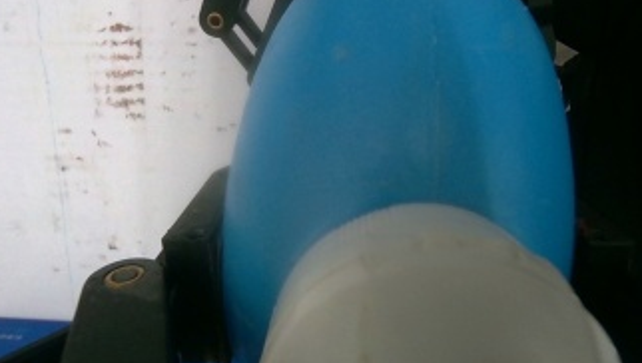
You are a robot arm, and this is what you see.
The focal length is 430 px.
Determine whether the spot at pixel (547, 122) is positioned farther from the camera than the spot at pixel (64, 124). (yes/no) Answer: no
